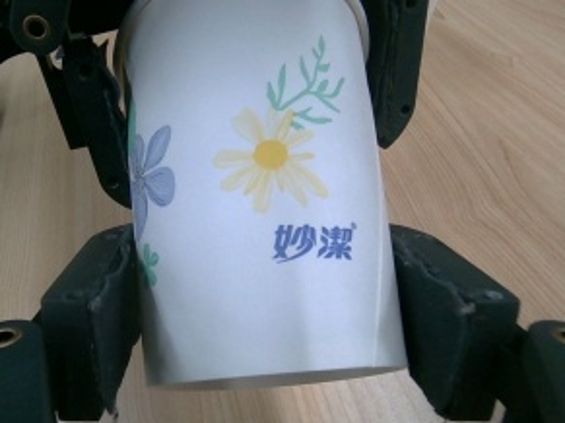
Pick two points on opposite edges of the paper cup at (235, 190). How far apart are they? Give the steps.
Real size ≈ 4.6 cm
Endpoints: (133, 201), (378, 176)
Size in the image = √((378 − 133)² + (201 − 176)²) = 246 px
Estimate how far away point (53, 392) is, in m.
0.062
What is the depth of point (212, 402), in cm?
18.7
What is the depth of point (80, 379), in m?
0.068
